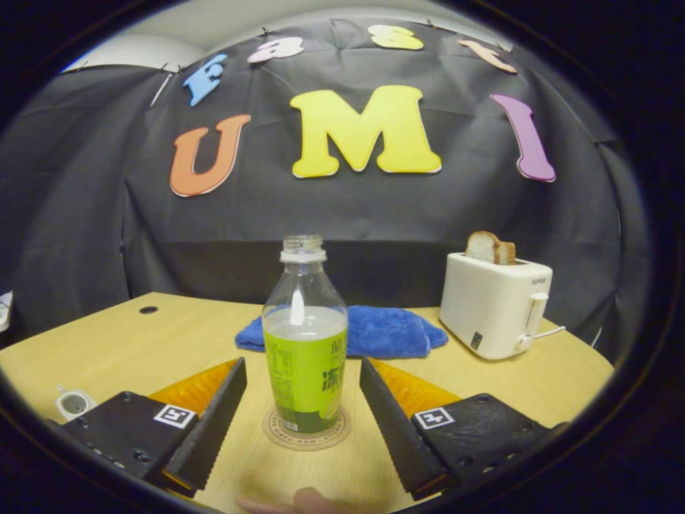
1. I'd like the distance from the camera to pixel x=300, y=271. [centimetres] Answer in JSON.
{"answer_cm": 14.3}
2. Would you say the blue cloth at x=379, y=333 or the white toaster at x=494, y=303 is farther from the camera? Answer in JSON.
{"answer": "blue cloth"}
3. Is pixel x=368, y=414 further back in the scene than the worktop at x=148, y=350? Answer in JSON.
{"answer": false}
